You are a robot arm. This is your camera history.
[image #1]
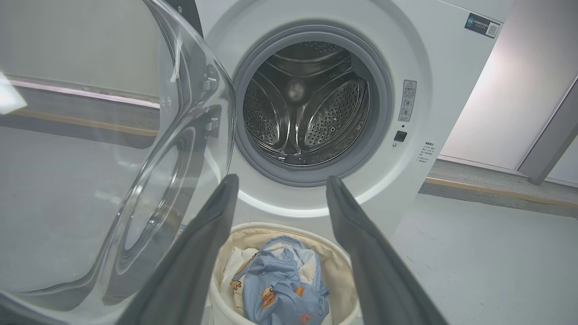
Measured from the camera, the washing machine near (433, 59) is forty centimetres away.
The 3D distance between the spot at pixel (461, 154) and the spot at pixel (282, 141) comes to one hundred fifty-six centimetres.
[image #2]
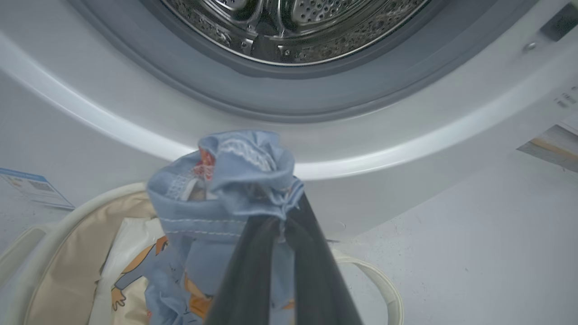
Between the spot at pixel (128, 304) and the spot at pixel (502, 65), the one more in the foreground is the spot at pixel (502, 65).
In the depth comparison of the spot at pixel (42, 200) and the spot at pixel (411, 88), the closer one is the spot at pixel (411, 88).
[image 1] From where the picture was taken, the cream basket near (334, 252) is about fifty-two centimetres away.
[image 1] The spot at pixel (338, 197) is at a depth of nine centimetres.
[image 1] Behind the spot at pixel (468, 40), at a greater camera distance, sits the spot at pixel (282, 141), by forty-nine centimetres.
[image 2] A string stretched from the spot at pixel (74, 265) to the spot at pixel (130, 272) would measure six centimetres.
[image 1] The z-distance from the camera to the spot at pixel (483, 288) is seventy-six centimetres.
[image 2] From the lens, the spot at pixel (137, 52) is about nineteen centimetres away.
